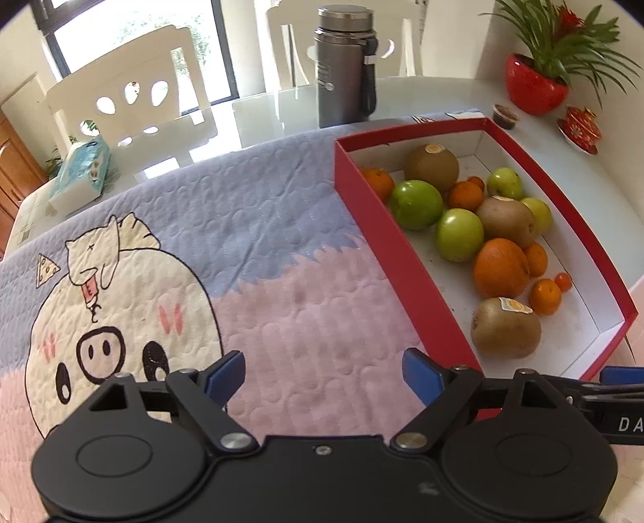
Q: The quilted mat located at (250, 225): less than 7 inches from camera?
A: No
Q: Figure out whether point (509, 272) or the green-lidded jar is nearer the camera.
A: I don't see any green-lidded jar in this image.
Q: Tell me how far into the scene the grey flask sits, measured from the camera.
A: 11.6 inches
